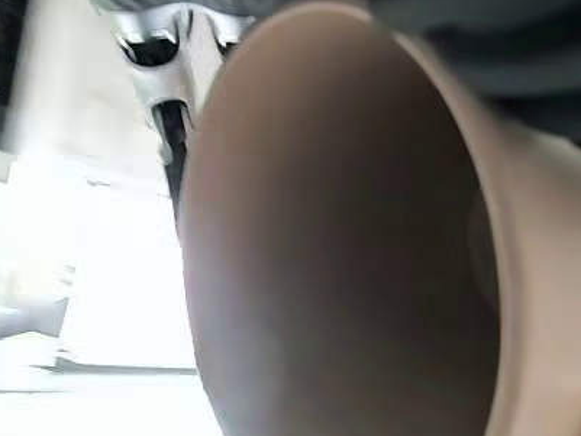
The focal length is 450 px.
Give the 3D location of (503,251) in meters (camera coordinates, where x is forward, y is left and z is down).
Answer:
(0.061, -0.030, 0.005)

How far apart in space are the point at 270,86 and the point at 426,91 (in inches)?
1.73

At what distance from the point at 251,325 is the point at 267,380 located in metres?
0.018

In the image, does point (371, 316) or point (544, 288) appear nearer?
point (544, 288)

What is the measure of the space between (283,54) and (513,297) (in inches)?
2.95

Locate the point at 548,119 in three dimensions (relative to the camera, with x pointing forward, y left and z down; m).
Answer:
(0.066, -0.039, -0.015)

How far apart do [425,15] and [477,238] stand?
0.119 metres

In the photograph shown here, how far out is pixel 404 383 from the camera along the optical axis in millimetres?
139

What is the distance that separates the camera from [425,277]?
163 mm

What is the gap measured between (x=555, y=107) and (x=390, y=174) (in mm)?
90

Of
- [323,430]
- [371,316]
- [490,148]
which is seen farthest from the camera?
[371,316]

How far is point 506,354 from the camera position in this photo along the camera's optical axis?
6.1 centimetres

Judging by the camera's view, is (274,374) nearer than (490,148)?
No

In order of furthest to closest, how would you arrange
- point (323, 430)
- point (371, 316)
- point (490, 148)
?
point (371, 316) → point (323, 430) → point (490, 148)

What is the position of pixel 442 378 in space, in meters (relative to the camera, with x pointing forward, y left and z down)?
(0.140, -0.049, 0.052)

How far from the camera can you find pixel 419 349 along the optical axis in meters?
0.149

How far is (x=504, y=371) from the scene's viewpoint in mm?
62

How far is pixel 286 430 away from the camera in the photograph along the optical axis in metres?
0.127

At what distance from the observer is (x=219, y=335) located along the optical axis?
142 millimetres

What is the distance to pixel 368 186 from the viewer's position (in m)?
0.155

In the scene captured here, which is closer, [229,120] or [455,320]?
[229,120]

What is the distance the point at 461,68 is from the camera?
2.62 inches

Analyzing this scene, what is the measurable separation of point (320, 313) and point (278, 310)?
0.58 inches
